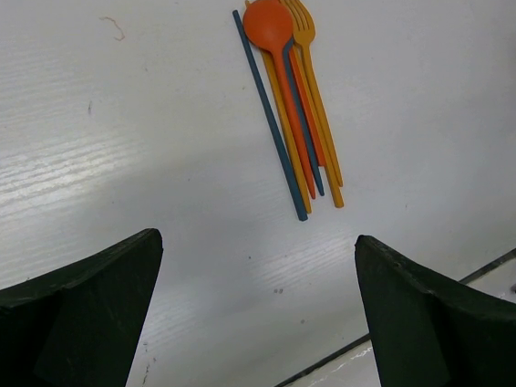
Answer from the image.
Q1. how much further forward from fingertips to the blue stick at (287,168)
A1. 14 cm

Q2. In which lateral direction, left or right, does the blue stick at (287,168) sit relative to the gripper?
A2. right

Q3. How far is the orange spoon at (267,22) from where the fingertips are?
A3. 21 cm

